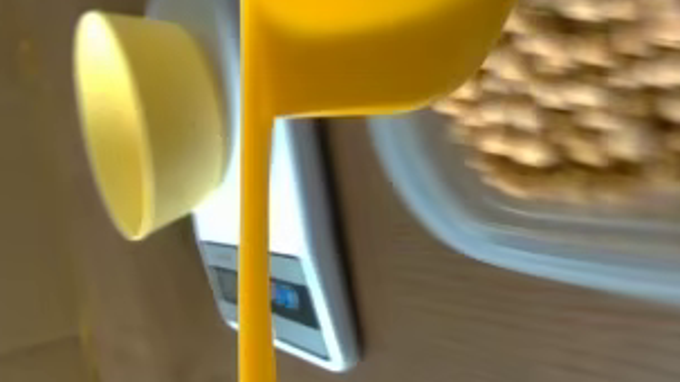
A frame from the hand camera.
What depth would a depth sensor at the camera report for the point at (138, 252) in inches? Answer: approx. 28.1 in
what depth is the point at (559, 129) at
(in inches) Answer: approx. 6.0 in
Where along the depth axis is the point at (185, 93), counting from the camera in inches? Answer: approx. 13.2 in
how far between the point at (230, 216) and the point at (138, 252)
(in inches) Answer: approx. 13.2 in
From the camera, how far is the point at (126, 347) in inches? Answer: approx. 34.1 in
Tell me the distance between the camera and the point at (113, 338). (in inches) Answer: approx. 36.5 in
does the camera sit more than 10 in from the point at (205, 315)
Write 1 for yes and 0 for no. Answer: 1
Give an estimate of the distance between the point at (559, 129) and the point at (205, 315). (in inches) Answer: approx. 17.9 in
